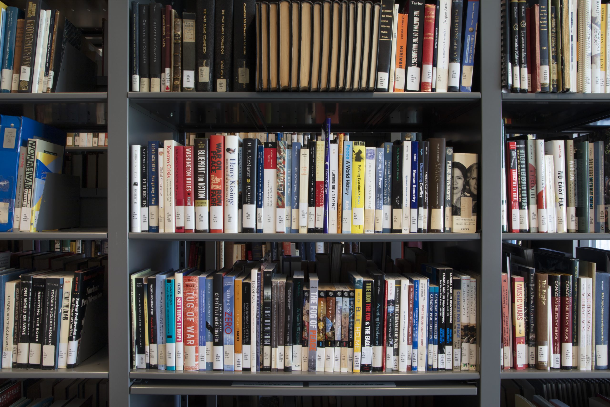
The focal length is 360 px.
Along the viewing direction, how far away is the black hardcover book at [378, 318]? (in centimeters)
It's 88.2cm away.
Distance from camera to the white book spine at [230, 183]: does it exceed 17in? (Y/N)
Y
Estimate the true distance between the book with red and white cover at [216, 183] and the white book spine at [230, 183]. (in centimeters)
Just about 3.4cm.
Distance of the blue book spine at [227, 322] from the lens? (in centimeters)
The camera is 87.9cm from the blue book spine at [227, 322].
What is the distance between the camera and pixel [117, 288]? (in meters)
Looks like 0.876m.
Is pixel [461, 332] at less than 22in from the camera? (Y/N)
N
